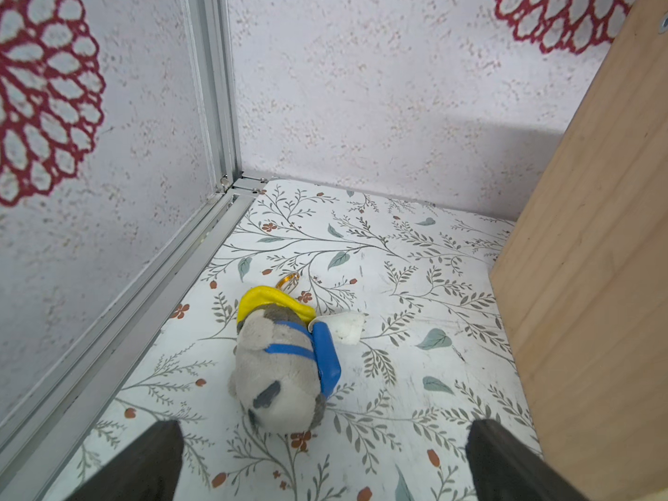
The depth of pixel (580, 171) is 22.3 cm.
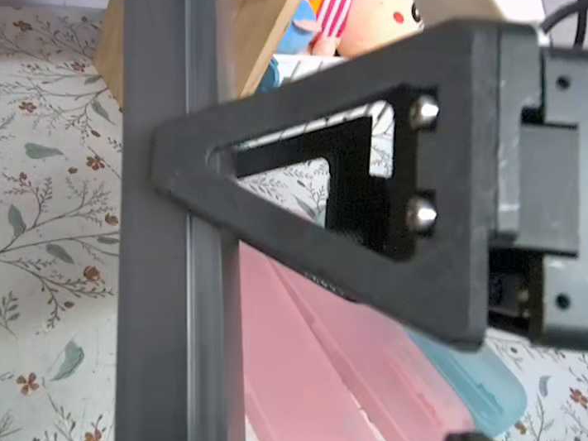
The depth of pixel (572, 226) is 13.5 cm.
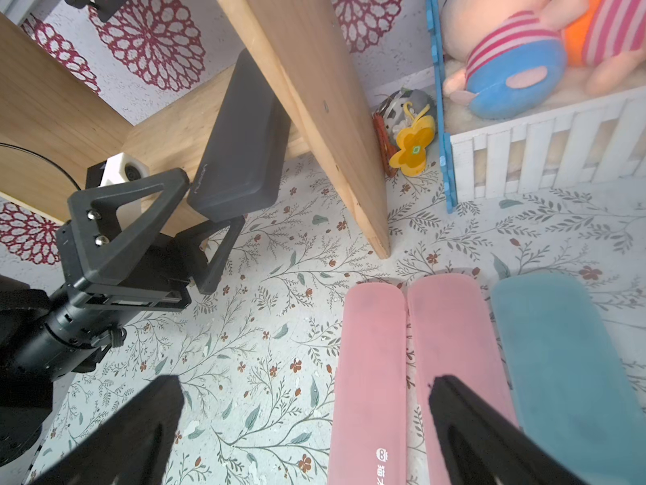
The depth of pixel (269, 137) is 19.2 cm.
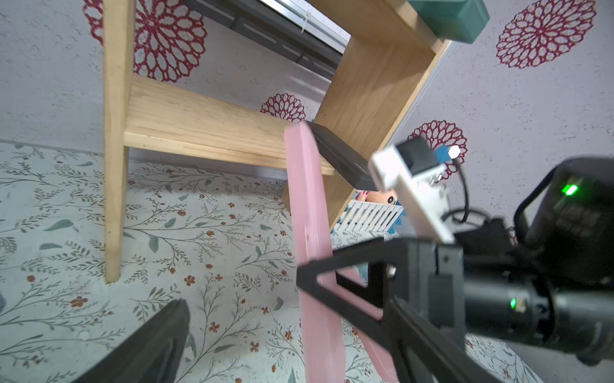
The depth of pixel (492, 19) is 62.6 cm.
